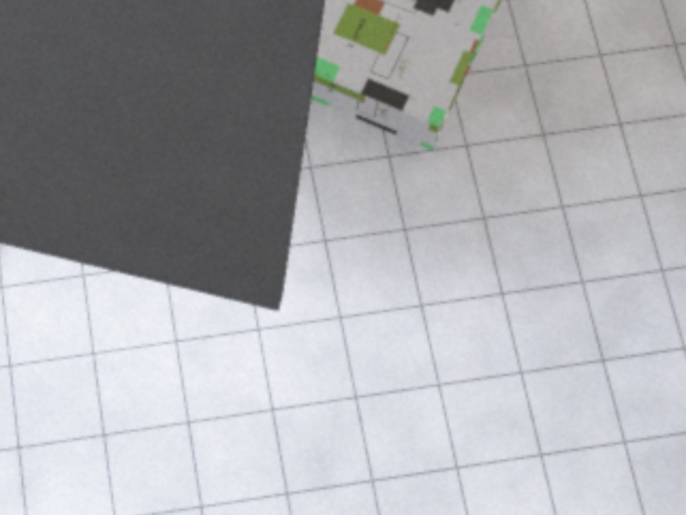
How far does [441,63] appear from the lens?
80.9 cm

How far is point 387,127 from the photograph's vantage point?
2.693ft

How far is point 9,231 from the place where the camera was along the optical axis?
669 mm

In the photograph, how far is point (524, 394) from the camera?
78.2cm
